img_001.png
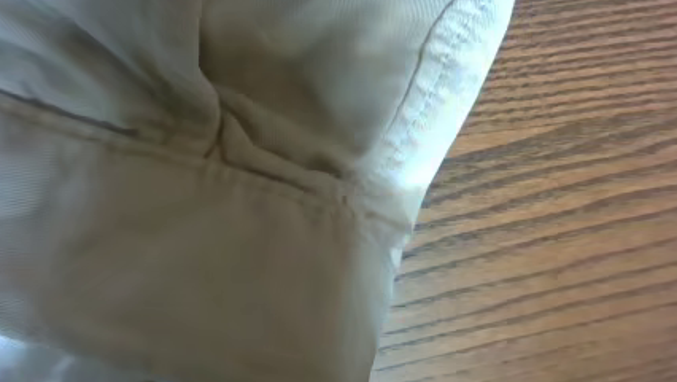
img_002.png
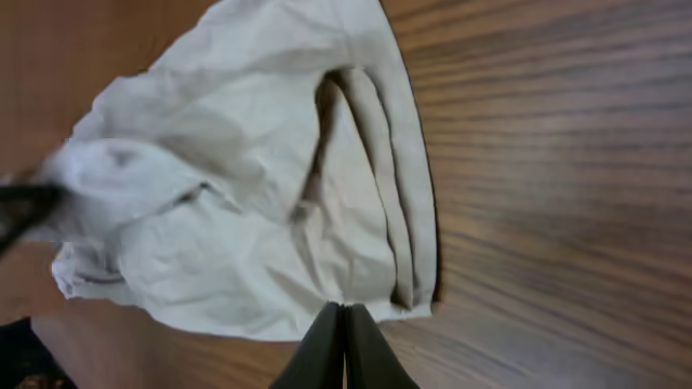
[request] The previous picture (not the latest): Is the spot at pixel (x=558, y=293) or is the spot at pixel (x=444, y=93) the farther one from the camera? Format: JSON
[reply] {"answer": "spot at pixel (x=558, y=293)"}
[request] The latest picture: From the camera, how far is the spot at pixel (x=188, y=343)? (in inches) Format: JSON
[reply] {"answer_in": 14.4}
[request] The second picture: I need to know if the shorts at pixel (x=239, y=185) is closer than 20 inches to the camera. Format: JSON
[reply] {"answer": true}
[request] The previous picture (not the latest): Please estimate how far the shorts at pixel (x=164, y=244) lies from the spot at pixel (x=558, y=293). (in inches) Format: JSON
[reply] {"answer_in": 5.0}
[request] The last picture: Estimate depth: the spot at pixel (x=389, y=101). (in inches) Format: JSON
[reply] {"answer_in": 8.4}
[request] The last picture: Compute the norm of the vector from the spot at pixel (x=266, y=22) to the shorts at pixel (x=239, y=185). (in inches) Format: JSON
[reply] {"answer_in": 5.0}
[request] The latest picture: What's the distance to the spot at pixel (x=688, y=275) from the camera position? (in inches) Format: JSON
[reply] {"answer_in": 5.6}
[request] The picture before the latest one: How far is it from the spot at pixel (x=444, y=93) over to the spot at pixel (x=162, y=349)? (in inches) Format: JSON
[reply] {"answer_in": 3.9}
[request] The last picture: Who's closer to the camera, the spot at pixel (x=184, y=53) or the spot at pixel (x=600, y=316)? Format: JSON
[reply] {"answer": "spot at pixel (x=600, y=316)"}
